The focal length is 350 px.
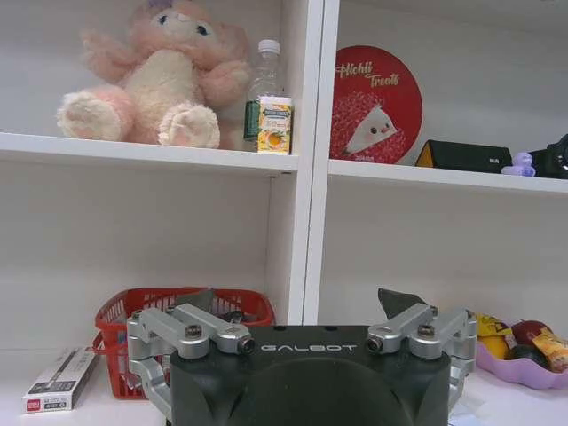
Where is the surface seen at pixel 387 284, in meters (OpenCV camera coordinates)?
(0.221, 0.142, 0.710)

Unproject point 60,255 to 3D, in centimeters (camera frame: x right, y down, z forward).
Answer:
(-38.3, 7.0, 60.2)

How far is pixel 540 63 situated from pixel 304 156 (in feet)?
2.15

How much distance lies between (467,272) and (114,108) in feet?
2.38

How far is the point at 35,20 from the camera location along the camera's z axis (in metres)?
0.57

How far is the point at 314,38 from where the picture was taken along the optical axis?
41.1 centimetres

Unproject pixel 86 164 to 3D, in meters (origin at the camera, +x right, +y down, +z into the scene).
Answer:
(-0.300, -0.079, 0.536)

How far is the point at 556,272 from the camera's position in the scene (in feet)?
2.54

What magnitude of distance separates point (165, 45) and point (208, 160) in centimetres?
22.9

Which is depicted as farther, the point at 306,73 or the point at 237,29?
the point at 237,29

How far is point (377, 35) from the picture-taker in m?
0.67

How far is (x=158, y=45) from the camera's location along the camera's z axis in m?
0.51

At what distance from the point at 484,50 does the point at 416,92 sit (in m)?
0.23

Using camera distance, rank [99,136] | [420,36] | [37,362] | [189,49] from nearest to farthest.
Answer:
[99,136] → [189,49] → [37,362] → [420,36]

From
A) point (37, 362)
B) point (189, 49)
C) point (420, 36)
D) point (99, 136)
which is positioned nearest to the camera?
point (99, 136)

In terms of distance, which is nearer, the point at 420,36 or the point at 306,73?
the point at 306,73

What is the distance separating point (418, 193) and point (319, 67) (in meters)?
0.40

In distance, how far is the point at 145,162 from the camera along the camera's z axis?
1.434 ft

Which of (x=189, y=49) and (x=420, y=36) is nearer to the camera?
(x=189, y=49)

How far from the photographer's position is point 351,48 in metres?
0.59

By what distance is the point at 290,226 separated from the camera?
0.45 m

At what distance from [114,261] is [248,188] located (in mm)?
273

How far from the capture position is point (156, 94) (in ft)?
1.56
